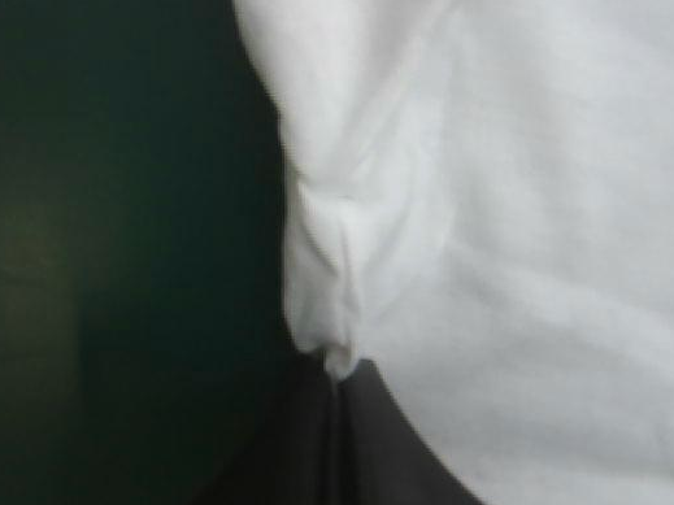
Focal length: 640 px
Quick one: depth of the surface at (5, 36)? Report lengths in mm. About 101 mm
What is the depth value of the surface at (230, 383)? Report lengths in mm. About 116 mm
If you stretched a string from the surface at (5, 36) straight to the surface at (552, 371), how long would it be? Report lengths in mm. About 111 mm
